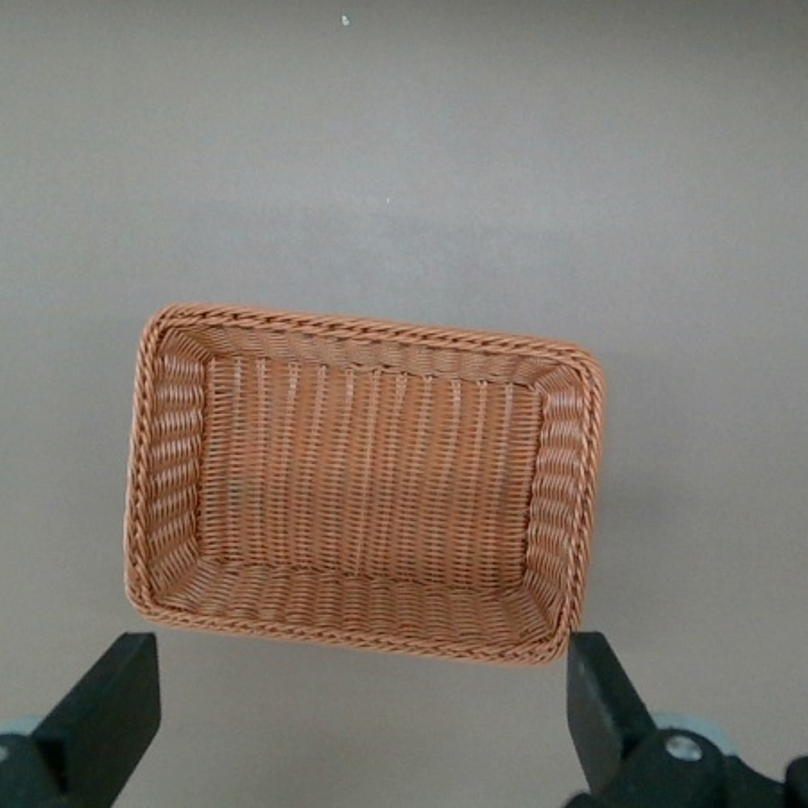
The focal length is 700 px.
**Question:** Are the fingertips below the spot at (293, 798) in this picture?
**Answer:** No.

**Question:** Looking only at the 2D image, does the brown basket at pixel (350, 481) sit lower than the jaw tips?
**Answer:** No.

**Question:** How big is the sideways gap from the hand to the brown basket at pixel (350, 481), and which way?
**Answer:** Looks like 39 millimeters left.

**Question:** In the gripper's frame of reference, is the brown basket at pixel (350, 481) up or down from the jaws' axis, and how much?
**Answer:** Go 53 millimeters down.

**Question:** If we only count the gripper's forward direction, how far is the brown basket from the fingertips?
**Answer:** 410 millimeters or so.

